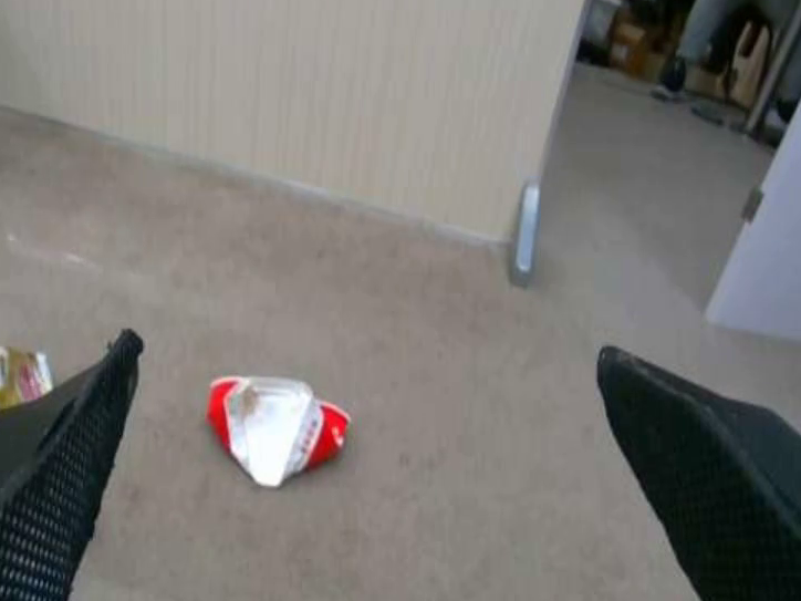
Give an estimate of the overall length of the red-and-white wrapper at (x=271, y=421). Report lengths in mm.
About 146 millimetres.
